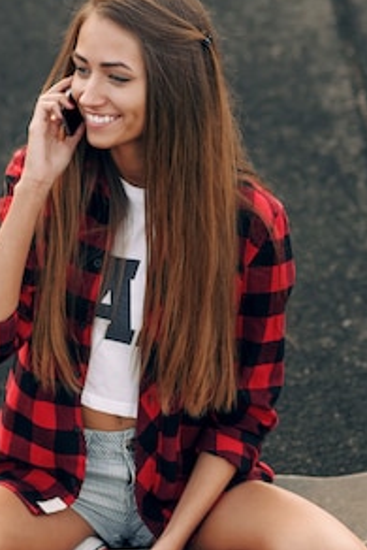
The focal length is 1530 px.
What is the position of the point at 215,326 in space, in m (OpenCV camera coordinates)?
(0.07, 0.11, 3.30)

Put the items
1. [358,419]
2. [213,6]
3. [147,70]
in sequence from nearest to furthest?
[147,70] → [358,419] → [213,6]

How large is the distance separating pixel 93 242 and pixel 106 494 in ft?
1.92

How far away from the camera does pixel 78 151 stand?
327 centimetres

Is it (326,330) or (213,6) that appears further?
(213,6)

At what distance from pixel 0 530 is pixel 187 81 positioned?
3.45 feet

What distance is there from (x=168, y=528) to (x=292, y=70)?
2492 millimetres

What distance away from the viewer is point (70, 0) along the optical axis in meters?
5.66

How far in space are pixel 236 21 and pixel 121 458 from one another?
8.74 feet

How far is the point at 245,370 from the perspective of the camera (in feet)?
11.2

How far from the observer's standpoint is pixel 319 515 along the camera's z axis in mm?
3419

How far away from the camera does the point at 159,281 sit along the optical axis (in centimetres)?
327

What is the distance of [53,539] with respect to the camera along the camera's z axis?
3.42 meters

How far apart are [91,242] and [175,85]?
1.32ft

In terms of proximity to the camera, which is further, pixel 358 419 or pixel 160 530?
pixel 358 419

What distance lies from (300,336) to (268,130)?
101 cm

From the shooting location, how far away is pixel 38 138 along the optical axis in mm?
3168

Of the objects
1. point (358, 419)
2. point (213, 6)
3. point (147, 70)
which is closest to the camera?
point (147, 70)

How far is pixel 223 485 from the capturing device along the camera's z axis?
11.2 ft

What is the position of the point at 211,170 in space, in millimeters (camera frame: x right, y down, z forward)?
(59, -219, 3212)

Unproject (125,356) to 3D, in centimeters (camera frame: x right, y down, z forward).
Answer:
(-13, 18, 335)

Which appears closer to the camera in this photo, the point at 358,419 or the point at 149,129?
the point at 149,129

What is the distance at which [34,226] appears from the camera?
3.26 metres
